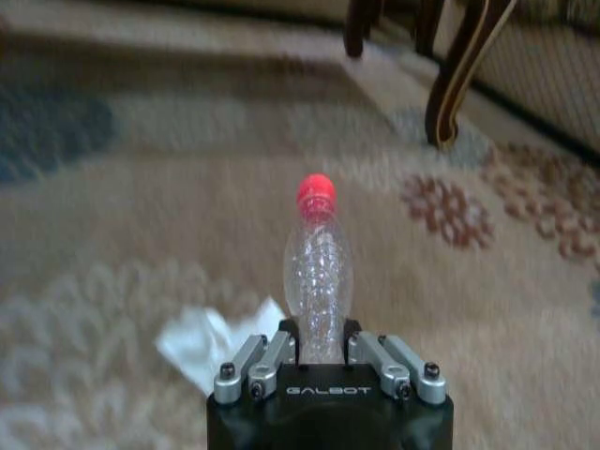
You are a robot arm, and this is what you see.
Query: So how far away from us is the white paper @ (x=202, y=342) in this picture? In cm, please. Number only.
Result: 34.4
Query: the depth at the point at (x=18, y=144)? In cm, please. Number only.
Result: 59.1
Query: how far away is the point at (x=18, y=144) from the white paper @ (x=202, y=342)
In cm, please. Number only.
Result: 55.3
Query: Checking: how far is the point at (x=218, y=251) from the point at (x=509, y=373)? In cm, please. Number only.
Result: 44.2
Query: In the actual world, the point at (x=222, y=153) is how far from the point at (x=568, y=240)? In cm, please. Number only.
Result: 77.1
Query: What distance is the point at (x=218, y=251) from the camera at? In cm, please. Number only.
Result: 48.3
